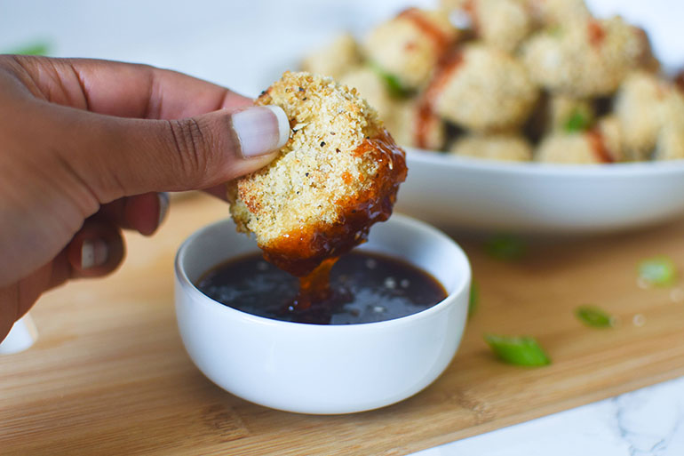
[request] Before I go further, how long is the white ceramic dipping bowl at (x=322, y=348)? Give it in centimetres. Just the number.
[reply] 8.6
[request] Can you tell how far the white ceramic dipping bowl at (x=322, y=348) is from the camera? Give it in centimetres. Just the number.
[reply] 29.6
